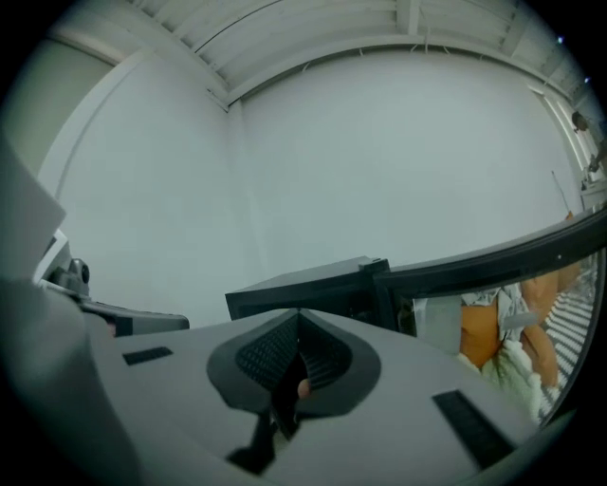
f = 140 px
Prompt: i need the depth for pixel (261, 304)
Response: about 0.292 m

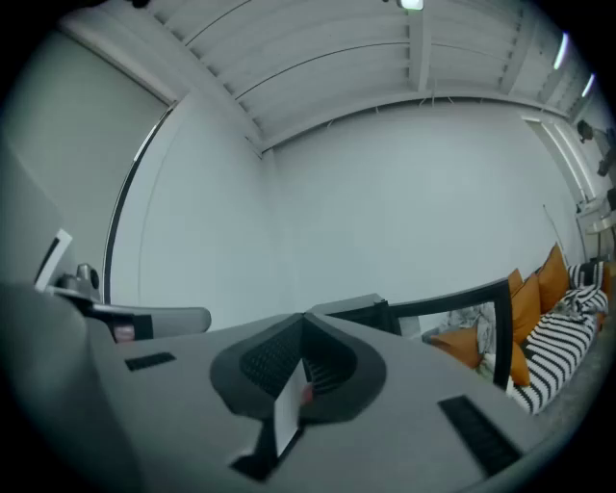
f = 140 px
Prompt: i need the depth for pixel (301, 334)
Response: about 0.097 m

